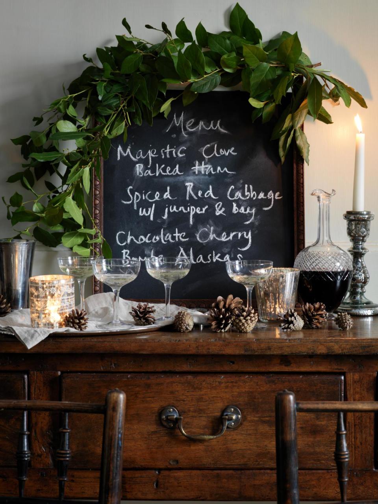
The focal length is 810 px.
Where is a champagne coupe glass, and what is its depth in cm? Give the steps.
Position in the image: (115, 282)
Edges: (115, 328), (116, 259)
Span in the image = √((116 − 115)² + (328 − 259)²) = 69 px
True span ≈ 14.3 cm
Distance = focal length × true span / span in the image = 810 × 14.3 / 69 = 167.9 cm
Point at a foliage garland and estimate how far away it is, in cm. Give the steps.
Position in the image: (146, 99)
Edges: (2, 197), (300, 44)
Span in the image = √((300 − 2)² + (197 − 44)²) = 335 px
True span ≈ 77.9 cm
Distance = focal length × true span / span in the image = 810 × 77.9 / 335 = 188.4 cm
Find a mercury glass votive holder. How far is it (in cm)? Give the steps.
Position in the image: (277, 293)
Edges: (262, 320), (291, 267)
Span in the image = √((291 − 262)² + (320 − 267)²) = 60 px
True span ≈ 13.0 cm
Distance = focal length × true span / span in the image = 810 × 13.0 / 60 = 175.5 cm
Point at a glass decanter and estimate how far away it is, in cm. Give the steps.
Position in the image: (324, 262)
Edges: (323, 191), (328, 312)
Span in the image = √((328 − 323)² + (312 − 191)²) = 121 px
True span ≈ 26.9 cm
Distance = focal length × true span / span in the image = 810 × 26.9 / 121 = 180.1 cm
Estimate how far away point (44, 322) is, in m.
1.63
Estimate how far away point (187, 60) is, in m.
1.83
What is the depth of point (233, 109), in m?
1.95
